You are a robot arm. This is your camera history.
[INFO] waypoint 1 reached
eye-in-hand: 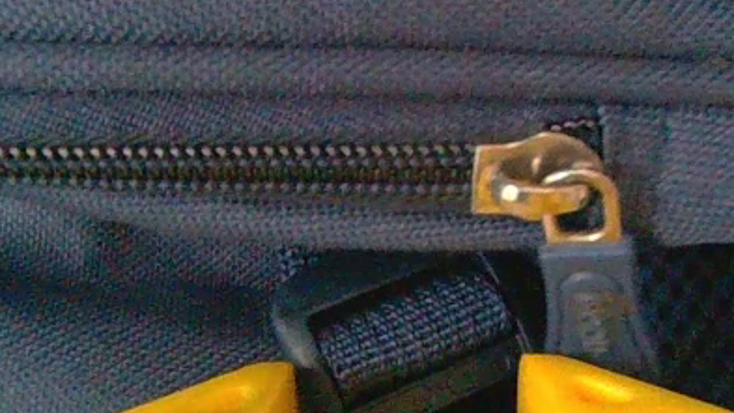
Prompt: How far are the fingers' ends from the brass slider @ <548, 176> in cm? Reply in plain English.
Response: The fingertips are 3 cm from the brass slider @ <548, 176>.

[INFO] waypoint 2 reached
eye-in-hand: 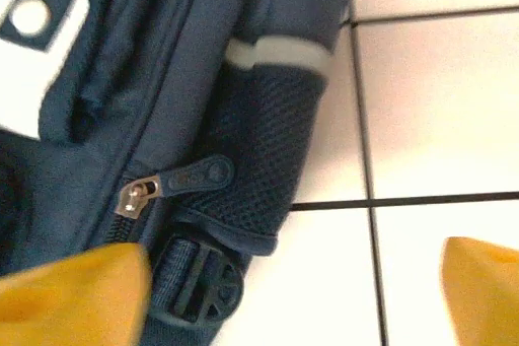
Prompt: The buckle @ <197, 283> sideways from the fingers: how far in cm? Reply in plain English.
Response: My estimate is 3 cm to the left.

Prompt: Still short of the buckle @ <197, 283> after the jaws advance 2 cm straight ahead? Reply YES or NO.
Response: YES

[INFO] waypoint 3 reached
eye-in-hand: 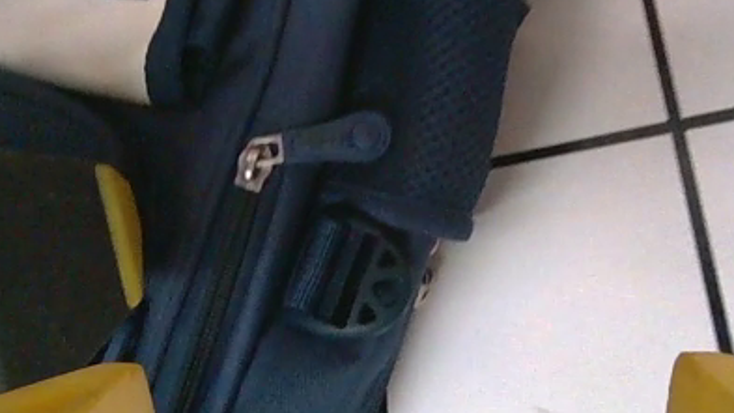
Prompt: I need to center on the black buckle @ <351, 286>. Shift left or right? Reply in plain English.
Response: Left, I think.

